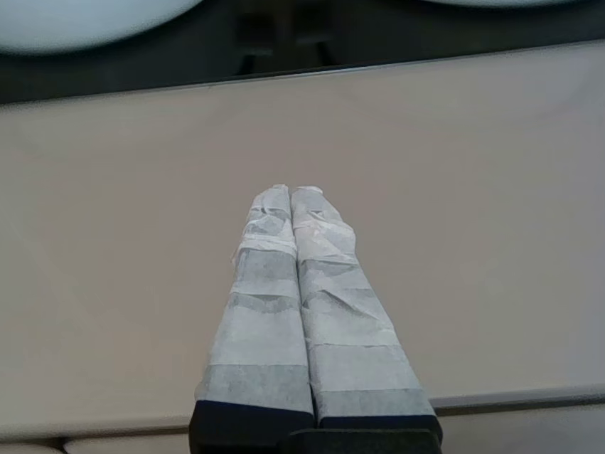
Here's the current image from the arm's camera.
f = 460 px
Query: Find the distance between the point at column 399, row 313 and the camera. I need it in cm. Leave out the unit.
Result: 25.1
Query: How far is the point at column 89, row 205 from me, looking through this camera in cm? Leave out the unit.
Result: 30.0
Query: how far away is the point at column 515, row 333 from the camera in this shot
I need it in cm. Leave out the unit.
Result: 24.5
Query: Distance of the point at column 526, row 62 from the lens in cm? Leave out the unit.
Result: 39.3
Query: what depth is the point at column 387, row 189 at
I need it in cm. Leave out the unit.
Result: 30.9
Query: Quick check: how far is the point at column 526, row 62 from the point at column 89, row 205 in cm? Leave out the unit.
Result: 35.3
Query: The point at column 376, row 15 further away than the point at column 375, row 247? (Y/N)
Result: Y
